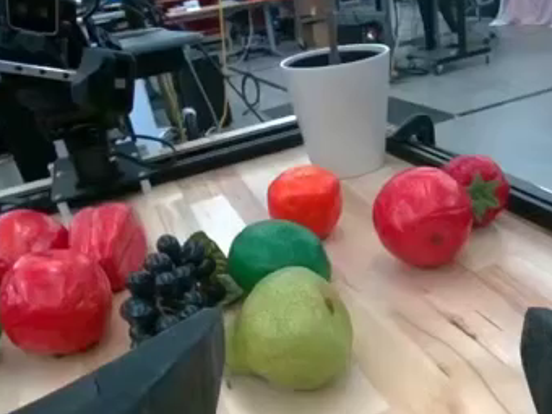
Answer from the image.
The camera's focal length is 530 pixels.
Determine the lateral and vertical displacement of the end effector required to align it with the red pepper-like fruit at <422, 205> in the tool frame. Right: 64 mm and down: 61 mm.
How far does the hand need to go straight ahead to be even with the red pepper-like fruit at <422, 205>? Approx. 302 mm.
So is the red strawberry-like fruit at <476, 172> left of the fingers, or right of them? Right.
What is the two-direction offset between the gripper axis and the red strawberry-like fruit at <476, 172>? Right: 121 mm and down: 49 mm.
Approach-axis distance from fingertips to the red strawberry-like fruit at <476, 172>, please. Approx. 363 mm.
